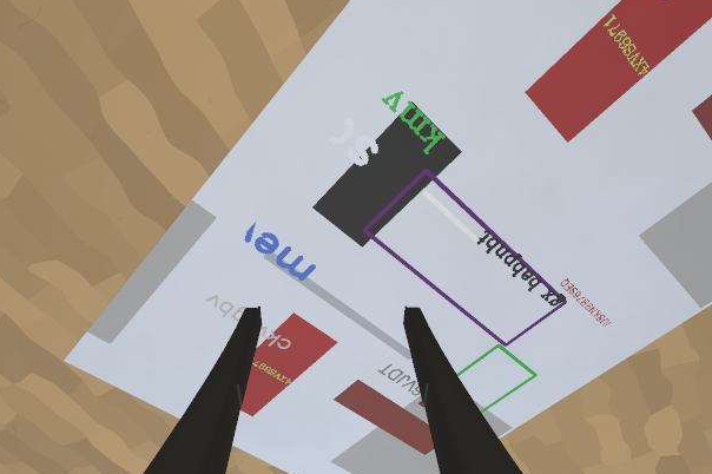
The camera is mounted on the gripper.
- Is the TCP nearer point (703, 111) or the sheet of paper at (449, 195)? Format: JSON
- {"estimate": "sheet of paper"}
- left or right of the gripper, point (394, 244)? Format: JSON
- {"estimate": "right"}
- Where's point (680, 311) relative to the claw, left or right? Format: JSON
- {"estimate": "right"}
